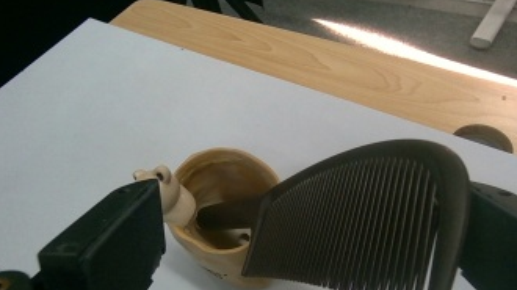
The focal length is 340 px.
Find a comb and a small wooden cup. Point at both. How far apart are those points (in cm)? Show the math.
Comb: at (357, 226), depth ≈ 10.3 cm
Small wooden cup: at (223, 176), depth ≈ 24.2 cm
Difference across the image ≈ 6.4 cm
Depth difference = 24.2 − 10.3 = 13.9 cm
Total distance = √(difference across the image² + depth difference²) = √(6.4² + 13.9²) = 15.3 cm
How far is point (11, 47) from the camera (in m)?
0.972
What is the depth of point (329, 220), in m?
0.116
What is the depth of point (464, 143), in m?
0.280
